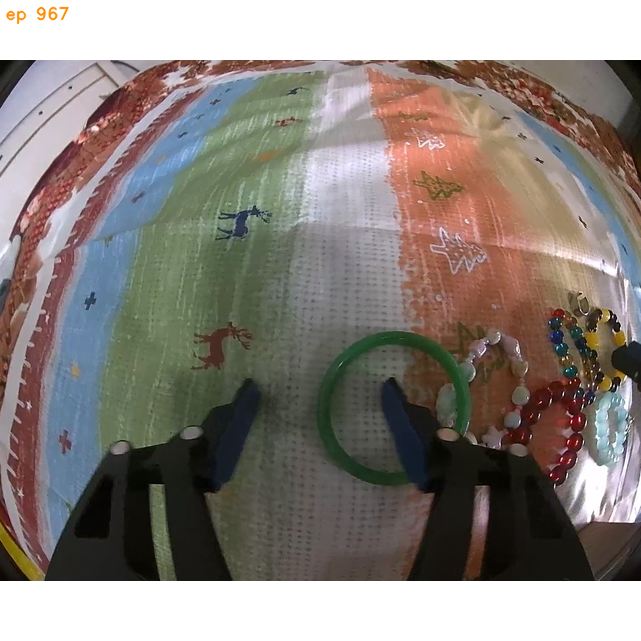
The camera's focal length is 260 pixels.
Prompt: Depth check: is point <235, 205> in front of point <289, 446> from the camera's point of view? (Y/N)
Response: N.

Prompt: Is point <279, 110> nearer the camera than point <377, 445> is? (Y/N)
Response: N.

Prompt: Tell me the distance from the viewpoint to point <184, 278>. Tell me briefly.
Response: Measured from the camera, point <184, 278> is 14.0 centimetres away.

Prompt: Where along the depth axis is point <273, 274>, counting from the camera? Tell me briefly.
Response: Seen from the camera, point <273, 274> lies at a depth of 13.8 centimetres.

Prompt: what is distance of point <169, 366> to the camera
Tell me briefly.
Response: Seen from the camera, point <169, 366> lies at a depth of 12.1 centimetres.

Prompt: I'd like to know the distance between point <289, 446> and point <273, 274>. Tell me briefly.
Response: The estimated distance from point <273, 274> to point <289, 446> is 8.9 centimetres.

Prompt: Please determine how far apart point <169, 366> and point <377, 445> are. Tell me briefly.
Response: The estimated distance from point <377, 445> to point <169, 366> is 11.3 centimetres.

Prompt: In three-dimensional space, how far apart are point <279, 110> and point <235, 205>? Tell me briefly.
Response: The vector from point <279, 110> to point <235, 205> has a length of 17.1 centimetres.

